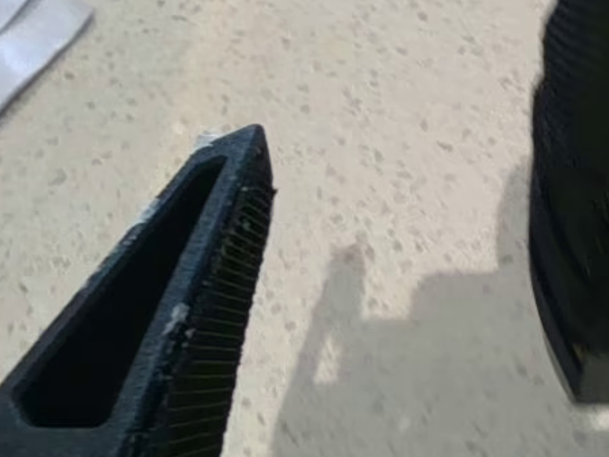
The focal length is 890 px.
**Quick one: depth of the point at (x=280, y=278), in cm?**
29.1

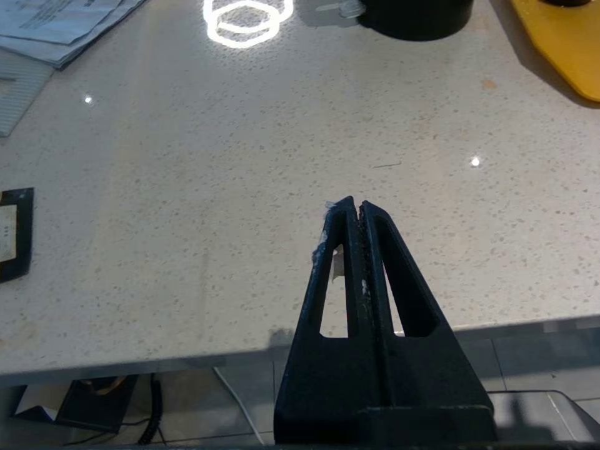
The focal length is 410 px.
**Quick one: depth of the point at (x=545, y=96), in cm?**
39.9

